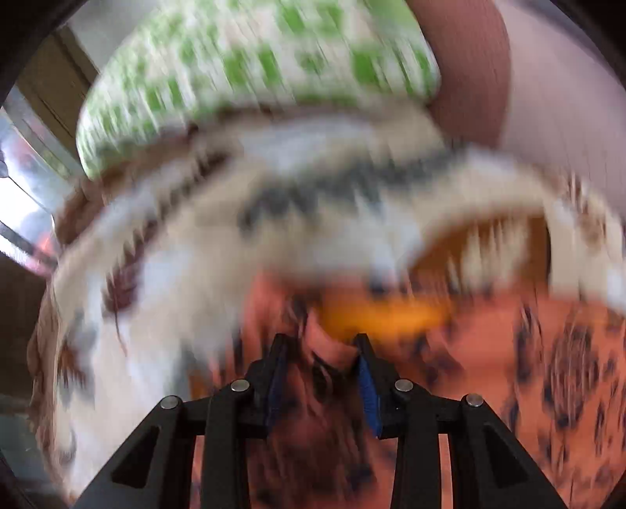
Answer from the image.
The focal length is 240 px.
How far from point [423, 128] is point [387, 98]? Use a full sentence. -> The real-world distance between point [387, 98] and point [423, 128] is approximately 80 mm.
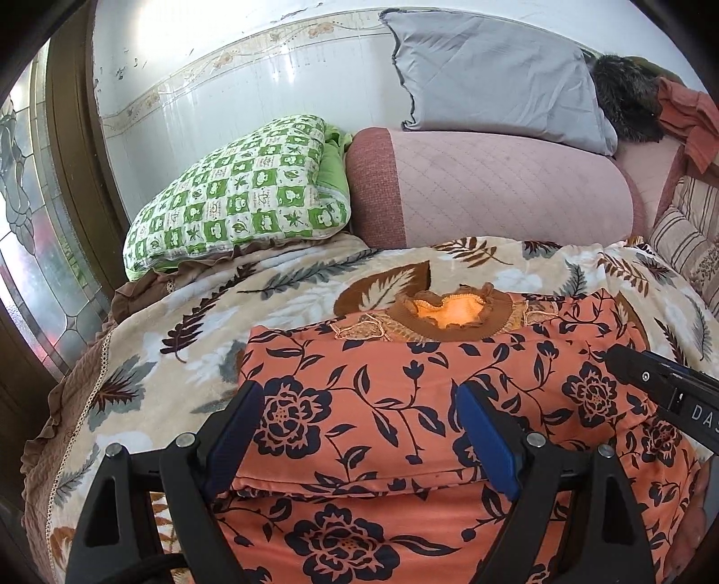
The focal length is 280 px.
How far from point [323, 85] is point [594, 329]? Use a full sentence. -> The real-world distance between point [594, 329] and point [323, 85] is approximately 805 mm.
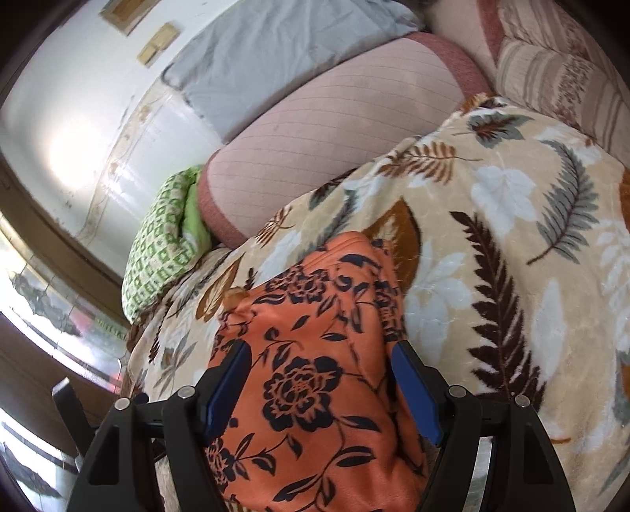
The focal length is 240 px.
How far from point [230, 154] is point [336, 98]? Use a full sentence. -> The real-world distance between point [336, 98] and point [230, 154] is approximately 291 mm.
